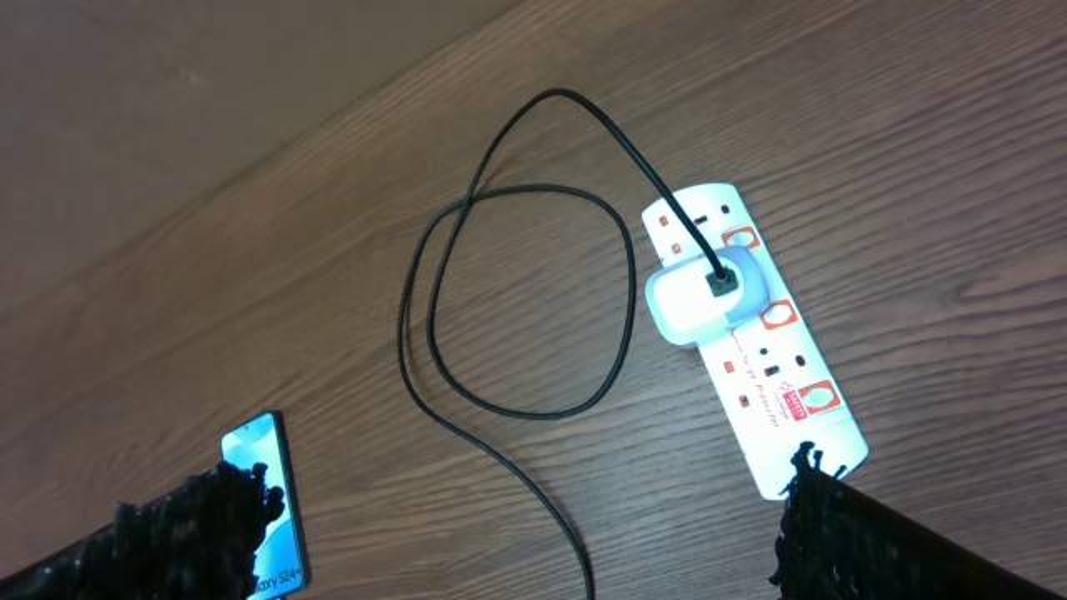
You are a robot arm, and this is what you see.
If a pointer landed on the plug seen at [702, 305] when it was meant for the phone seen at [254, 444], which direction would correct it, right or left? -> left
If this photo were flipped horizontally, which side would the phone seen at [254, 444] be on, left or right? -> right
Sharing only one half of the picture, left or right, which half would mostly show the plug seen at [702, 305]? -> right
